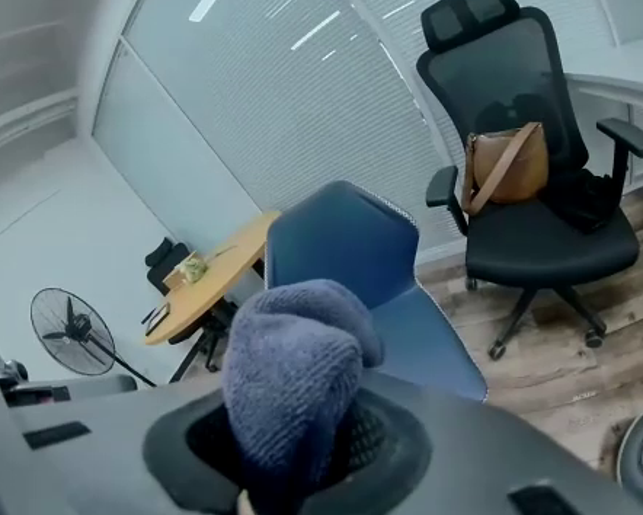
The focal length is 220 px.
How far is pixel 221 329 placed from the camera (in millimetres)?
1681

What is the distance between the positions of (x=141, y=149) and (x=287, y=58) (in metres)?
1.306

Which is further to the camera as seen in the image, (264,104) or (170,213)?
(170,213)

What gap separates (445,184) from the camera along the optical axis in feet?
1.947

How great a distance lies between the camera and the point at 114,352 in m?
1.141

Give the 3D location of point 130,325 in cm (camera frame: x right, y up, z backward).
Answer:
(-165.9, -61.8, -147.7)

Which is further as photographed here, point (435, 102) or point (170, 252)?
point (170, 252)

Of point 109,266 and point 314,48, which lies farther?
point 109,266

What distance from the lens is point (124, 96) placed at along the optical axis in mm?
966

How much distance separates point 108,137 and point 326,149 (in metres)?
1.894

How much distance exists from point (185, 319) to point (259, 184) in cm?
88.3

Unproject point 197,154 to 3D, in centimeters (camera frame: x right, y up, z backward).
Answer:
(-78.7, 65.9, -118.7)

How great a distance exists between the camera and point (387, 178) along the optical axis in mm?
1034

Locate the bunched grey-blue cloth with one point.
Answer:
[290, 373]

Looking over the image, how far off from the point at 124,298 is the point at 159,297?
12.74 inches

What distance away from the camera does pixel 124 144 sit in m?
1.236

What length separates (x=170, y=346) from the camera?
1732 millimetres

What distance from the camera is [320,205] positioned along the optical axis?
57.9 centimetres
